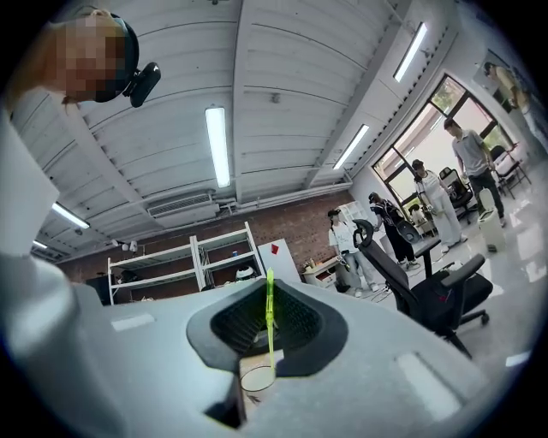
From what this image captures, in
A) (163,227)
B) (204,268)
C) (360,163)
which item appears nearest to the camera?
(204,268)

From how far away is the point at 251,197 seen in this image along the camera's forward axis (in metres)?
3.248

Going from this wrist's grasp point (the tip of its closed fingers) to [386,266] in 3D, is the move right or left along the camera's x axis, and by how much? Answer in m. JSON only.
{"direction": "right", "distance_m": 0.587}

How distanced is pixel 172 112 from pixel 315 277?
319.4cm

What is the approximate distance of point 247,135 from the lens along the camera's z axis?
1.727 m

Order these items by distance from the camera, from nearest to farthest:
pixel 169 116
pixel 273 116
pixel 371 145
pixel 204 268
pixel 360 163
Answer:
1. pixel 169 116
2. pixel 273 116
3. pixel 204 268
4. pixel 371 145
5. pixel 360 163

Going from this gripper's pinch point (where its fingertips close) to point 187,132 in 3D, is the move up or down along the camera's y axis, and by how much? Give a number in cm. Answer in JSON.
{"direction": "up", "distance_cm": 113.8}

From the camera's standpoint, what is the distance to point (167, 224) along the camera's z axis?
2310 millimetres

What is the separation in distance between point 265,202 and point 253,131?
1.530 meters

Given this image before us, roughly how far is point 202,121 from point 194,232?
221.8 centimetres

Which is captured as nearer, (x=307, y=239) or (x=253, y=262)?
(x=253, y=262)

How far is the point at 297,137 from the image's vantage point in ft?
6.735

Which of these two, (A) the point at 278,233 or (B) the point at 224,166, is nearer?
(B) the point at 224,166

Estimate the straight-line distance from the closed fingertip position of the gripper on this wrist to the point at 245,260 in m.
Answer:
2.433

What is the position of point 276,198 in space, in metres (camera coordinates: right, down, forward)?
(0.081, -0.423, 2.921)

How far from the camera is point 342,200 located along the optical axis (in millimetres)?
3858

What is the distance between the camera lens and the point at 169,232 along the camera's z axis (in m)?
2.498

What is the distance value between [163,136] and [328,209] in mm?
3935

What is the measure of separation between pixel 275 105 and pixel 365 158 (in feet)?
10.605

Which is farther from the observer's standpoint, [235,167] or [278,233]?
[278,233]

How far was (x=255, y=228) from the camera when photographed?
2959mm

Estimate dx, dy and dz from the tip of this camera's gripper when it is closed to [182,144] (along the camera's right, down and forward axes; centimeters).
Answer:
(-121.3, -103.9, 130.6)

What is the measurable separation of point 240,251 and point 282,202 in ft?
5.200

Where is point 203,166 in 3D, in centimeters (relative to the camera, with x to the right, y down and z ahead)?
(-113.8, -82.7, 190.1)

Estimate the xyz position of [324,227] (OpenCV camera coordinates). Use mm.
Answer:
(1382, 303, 3260)

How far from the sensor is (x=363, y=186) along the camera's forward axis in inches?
141.71

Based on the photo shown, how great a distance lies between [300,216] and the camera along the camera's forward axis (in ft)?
10.847
